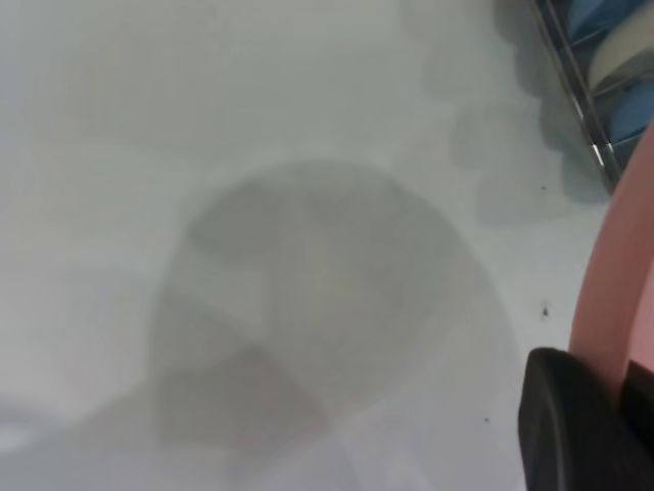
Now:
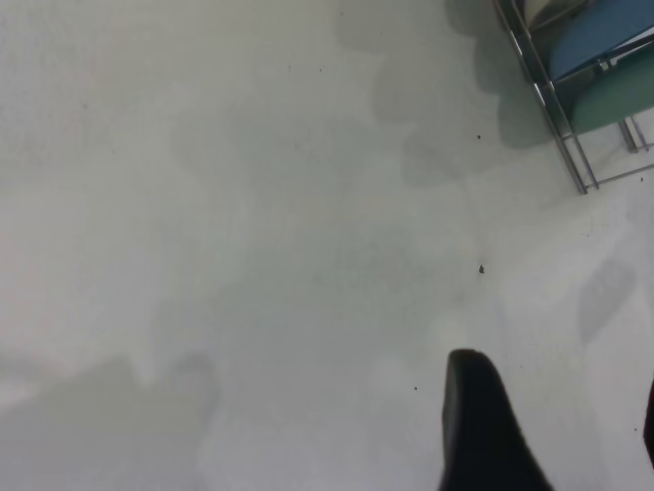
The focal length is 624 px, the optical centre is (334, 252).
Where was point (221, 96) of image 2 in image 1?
[324, 124]
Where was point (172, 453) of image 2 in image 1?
[266, 446]
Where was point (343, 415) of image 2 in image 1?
[418, 434]
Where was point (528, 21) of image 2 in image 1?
[591, 88]
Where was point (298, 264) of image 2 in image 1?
[383, 283]
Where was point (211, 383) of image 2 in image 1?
[303, 383]
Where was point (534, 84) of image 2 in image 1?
[594, 145]
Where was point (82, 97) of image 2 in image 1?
[211, 111]
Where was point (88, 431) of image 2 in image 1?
[196, 412]
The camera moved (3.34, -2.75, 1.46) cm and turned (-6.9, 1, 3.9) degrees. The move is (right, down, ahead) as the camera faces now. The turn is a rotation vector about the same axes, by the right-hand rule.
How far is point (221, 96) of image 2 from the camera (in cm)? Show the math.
Match in image 1: (324, 124)
Lens distortion: small
Without the rotation = (324, 124) rotated by (6.9, -1, -3.9) degrees = (301, 45)
Disparity in x = 301 - 221 = 80 px
Pixels from centre = 301 - 334 = -33 px
Depth = (focal length × move right - pixels from centre × move ahead) / disparity = (624 × 3.34 - (-33) × 1.46) / 80 = (2084.16 - (-48.18)) / 80 = 2132.34 / 80 = 26.7 cm
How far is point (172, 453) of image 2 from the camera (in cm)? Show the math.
Match in image 1: (266, 446)
Lens distortion: small
Without the rotation = (266, 446) rotated by (6.9, -1, -3.9) degrees = (268, 371)
Disparity in x = 268 - 172 = 96 px
Pixels from centre = 268 - 334 = -66 px
Depth = (focal length × move right - pixels from centre × move ahead) / disparity = (624 × 3.34 - (-66) × 1.46) / 96 = (2084.16 - (-96.36)) / 96 = 2180.52 / 96 = 22.7 cm
